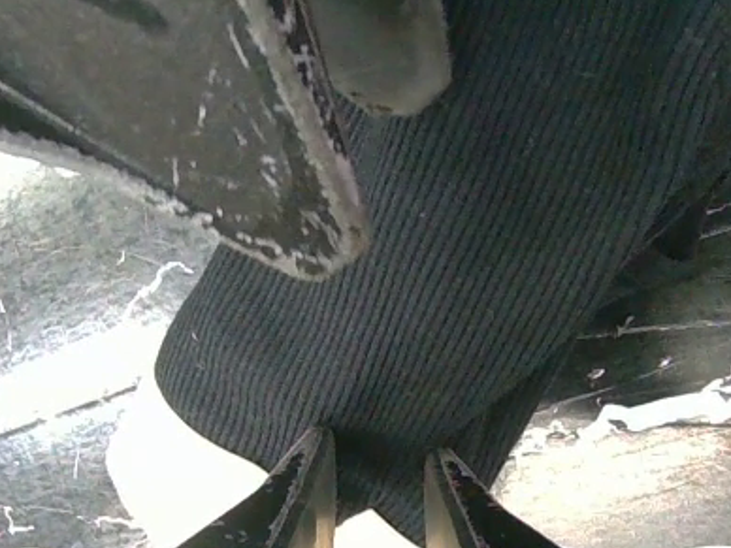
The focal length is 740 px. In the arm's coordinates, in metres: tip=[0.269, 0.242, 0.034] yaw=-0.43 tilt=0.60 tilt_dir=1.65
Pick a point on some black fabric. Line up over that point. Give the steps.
Black fabric: pixel (613, 29)
Spot straight below the gripper: (371, 461)
Error right in the picture: about 0.039 m
Error up in the picture: about 0.078 m
Picture right, in the arm's axes = (cos(yaw), sin(yaw)) = (cos(-0.43), sin(-0.43)) = (0.909, -0.417)
Picture up, in the arm's axes = (-sin(yaw), cos(yaw)) = (0.417, 0.909)
Move = error right * picture right + error up * picture up = 0.039 * (0.909, -0.417) + 0.078 * (0.417, 0.909) = (0.068, 0.055) m
New position = tip + move = (0.269, 0.242) + (0.068, 0.055) = (0.337, 0.297) m
Length of the move = sqrt(0.068^2 + 0.055^2) = 0.087 m
Lined up before moving (within 0.02 m)? 0.087 >= 0.02, so no
